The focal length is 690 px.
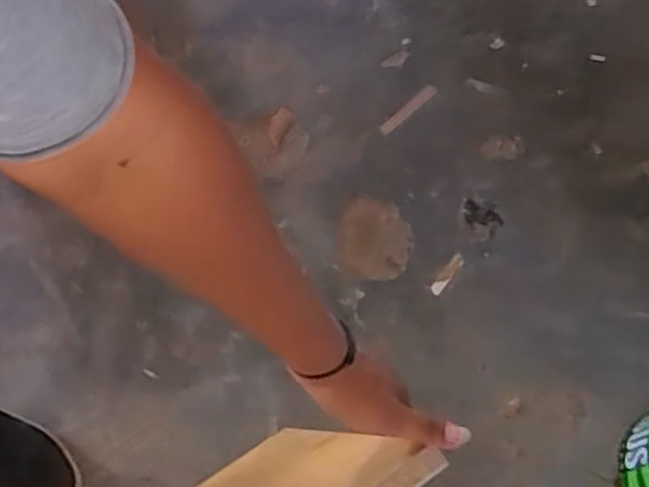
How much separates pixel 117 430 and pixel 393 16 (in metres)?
0.97

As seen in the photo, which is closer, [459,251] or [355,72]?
[459,251]

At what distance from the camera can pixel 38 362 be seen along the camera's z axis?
108.4 cm

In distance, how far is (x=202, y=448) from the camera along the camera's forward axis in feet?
3.38

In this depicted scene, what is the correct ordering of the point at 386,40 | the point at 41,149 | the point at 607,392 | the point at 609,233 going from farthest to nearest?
the point at 386,40 → the point at 609,233 → the point at 607,392 → the point at 41,149

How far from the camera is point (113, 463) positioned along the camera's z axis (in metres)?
1.02

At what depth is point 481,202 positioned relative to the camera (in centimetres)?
124.4

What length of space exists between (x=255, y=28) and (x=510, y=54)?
1.757 ft

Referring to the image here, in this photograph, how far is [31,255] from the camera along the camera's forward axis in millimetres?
1188

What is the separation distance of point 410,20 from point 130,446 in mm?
987

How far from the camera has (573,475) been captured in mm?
1062

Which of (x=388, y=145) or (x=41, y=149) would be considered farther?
(x=388, y=145)

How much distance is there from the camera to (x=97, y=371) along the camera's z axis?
108.2 cm

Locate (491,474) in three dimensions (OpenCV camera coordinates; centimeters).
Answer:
(24.2, 33.4, 103.8)

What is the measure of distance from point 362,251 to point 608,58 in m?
0.72

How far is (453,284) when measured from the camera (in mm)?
1192

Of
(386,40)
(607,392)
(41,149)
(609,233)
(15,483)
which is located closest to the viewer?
(41,149)

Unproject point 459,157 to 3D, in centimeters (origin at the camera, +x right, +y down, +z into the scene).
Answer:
(25.1, -16.2, 129.4)

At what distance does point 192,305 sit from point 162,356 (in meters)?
0.09

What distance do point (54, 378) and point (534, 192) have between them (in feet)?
2.90

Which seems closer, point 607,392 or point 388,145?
point 607,392

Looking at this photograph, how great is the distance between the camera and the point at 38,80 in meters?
0.24

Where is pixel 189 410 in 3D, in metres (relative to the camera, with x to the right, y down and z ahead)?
(-0.203, 0.248, 1.051)
